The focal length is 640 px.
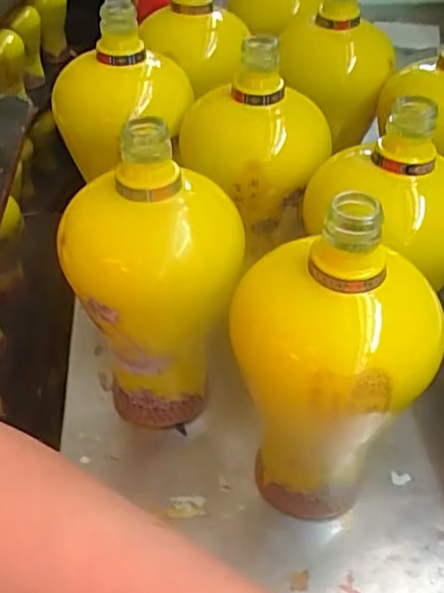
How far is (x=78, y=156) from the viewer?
1.675ft

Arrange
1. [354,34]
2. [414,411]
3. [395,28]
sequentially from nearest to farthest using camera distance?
[414,411], [354,34], [395,28]

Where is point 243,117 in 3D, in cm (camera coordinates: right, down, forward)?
(1.5, -12.2, 43.9)

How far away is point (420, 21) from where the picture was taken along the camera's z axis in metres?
0.915

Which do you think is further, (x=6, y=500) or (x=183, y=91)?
(x=183, y=91)

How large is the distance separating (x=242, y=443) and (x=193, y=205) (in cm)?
16.9

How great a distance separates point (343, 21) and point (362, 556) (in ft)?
1.302

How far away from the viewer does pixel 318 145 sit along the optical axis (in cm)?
43.6

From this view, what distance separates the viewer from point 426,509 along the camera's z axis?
411 millimetres

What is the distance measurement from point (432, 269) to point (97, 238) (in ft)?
0.657

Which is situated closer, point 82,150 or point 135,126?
point 135,126

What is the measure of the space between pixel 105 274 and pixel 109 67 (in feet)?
0.581

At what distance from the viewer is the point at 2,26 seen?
3.737ft

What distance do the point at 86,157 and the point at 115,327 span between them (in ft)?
0.612

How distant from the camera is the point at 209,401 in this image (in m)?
0.462

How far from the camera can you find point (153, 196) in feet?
1.146

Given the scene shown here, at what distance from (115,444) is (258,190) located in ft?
0.652

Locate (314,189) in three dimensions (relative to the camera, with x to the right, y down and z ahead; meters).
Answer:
(0.060, -0.069, 0.413)

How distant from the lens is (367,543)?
0.396m

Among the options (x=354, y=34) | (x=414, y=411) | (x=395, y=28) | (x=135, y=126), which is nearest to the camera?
(x=135, y=126)

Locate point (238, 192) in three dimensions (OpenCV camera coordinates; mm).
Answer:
(11, -71, 439)

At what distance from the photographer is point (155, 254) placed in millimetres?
354

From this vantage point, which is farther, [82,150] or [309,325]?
[82,150]
